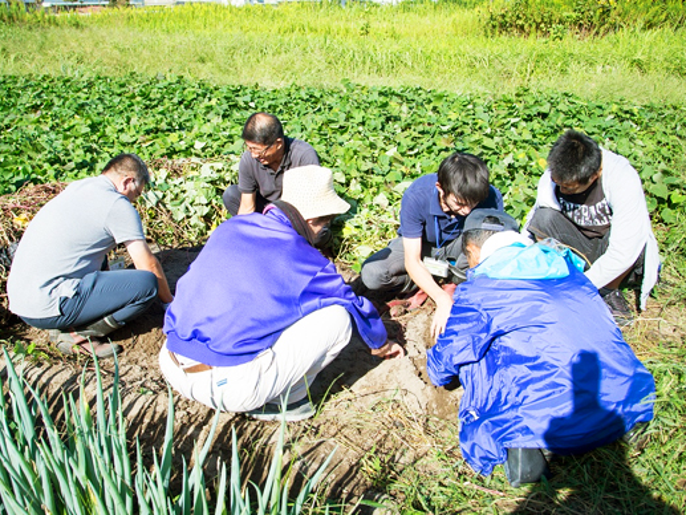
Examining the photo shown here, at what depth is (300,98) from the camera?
5727 mm

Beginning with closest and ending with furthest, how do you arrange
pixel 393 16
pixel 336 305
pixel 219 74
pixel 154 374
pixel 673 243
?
pixel 336 305 → pixel 154 374 → pixel 673 243 → pixel 219 74 → pixel 393 16

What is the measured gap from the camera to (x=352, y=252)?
11.5 ft

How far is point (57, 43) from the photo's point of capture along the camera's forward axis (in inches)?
389

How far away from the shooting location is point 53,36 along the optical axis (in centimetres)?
1021

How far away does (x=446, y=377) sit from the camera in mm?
2227

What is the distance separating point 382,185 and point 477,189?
1.47 meters

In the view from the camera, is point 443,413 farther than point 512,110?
No

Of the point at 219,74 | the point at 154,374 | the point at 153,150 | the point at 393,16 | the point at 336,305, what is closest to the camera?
the point at 336,305

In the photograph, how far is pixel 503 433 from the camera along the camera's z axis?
184 cm

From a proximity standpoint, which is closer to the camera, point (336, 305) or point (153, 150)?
point (336, 305)

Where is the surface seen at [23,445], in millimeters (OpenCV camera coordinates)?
(-892, 524, 1453)

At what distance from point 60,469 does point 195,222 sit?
2.58m

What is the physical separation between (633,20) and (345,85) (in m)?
7.03

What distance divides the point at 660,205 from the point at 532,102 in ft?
7.39

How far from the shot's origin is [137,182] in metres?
2.56

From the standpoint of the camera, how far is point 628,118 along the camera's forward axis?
200 inches

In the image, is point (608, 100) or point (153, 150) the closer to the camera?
point (153, 150)

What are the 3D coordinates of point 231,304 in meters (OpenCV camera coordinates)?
(-0.39, 0.16, 1.83)

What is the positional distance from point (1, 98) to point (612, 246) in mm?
6527

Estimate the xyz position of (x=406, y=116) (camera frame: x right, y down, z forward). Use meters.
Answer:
(0.61, -1.36, 5.09)

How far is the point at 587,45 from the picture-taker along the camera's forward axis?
27.7 ft

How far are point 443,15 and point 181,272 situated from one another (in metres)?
11.0
